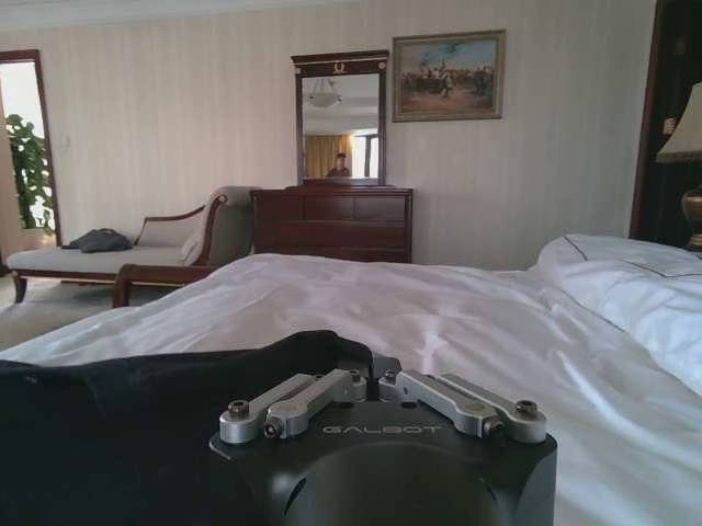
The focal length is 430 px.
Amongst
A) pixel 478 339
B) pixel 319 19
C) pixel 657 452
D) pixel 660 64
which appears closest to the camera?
pixel 657 452

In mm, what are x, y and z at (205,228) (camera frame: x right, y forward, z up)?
(-942, 2881, 253)

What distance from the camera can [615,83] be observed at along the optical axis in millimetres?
2911

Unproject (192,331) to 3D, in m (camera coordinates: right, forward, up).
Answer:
(-0.275, 0.770, -0.117)

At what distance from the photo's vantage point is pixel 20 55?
12.069 feet

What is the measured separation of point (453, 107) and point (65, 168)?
334.1cm

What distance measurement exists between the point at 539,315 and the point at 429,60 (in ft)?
9.034

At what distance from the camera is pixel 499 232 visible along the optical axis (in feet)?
10.584

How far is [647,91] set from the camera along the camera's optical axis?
110.37 inches

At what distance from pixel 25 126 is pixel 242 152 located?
7.655 feet

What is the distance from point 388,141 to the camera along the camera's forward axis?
3.262m

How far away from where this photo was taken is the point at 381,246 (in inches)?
116.21

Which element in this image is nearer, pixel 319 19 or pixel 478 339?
pixel 478 339

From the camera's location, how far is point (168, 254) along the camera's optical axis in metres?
3.197

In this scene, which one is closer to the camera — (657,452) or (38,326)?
(657,452)

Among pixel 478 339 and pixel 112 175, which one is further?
pixel 112 175

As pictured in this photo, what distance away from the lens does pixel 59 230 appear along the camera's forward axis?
3.892m

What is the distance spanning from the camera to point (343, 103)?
10.602 feet

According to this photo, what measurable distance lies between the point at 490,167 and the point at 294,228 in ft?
4.945

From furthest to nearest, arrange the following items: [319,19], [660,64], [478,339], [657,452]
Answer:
[319,19] → [660,64] → [478,339] → [657,452]

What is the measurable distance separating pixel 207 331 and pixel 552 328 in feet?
2.082

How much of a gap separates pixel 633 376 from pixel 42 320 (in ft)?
10.922

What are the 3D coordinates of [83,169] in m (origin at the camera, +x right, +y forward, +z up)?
(-2.299, 3.741, 0.851)
